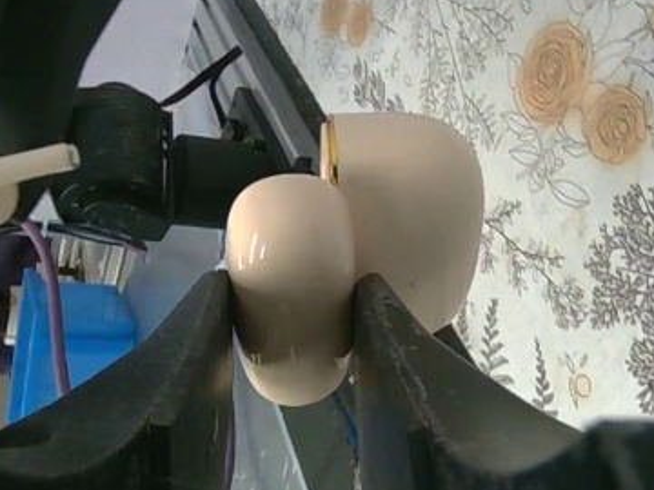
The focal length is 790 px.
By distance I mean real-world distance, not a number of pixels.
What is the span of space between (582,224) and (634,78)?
0.05 m

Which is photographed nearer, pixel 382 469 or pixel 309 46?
pixel 382 469

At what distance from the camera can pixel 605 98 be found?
27.4 cm

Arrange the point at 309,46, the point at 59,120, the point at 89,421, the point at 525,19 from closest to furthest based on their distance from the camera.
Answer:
1. the point at 89,421
2. the point at 59,120
3. the point at 525,19
4. the point at 309,46

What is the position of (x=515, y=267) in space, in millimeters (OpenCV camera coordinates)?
(73, 8, 312)

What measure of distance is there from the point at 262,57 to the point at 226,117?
0.175 feet

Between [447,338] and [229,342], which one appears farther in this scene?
[447,338]

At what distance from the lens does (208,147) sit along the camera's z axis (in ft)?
1.70

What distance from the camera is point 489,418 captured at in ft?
0.27

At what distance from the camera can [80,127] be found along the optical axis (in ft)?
1.55

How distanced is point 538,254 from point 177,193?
0.889ft

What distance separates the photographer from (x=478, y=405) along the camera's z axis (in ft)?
0.28

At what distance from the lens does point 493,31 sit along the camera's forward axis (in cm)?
33.5

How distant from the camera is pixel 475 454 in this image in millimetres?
68

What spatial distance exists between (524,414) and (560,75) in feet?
0.78

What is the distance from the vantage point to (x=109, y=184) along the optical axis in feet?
1.53

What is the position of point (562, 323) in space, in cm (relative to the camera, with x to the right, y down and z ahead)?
(8.4, 2.8, 28.6)

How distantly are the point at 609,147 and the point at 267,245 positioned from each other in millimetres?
182

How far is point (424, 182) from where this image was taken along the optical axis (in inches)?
5.54

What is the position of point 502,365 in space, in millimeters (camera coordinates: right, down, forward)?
(69, 47, 315)

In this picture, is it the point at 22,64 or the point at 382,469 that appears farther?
the point at 22,64

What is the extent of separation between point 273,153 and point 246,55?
0.431 ft

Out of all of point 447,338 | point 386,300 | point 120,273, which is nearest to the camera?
point 386,300
